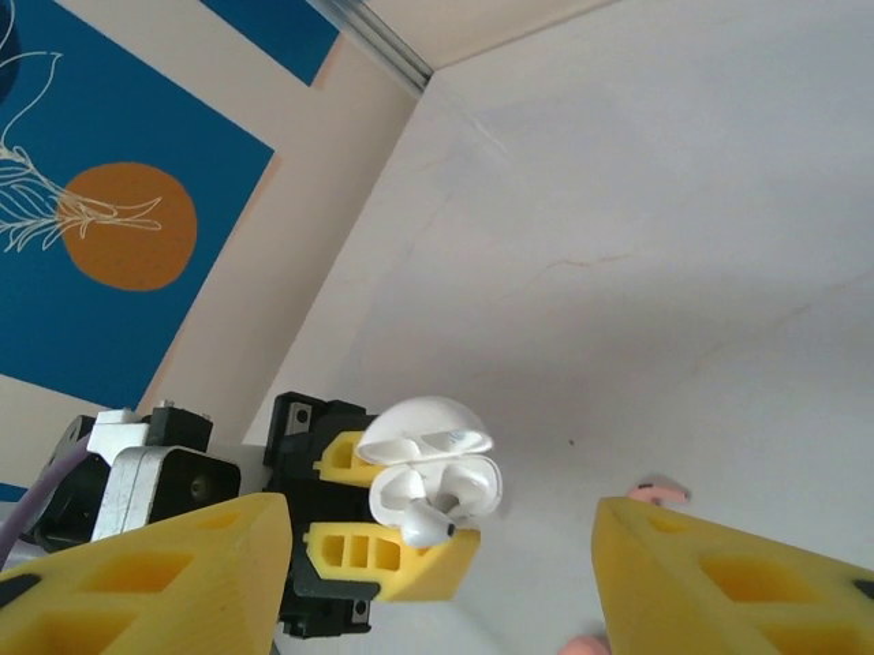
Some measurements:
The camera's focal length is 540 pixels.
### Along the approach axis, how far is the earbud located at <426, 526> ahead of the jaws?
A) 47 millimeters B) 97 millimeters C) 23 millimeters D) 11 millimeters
A

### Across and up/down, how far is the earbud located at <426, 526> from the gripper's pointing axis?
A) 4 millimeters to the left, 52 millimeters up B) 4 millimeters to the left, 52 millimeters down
B

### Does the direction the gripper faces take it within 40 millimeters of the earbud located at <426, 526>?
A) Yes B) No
B

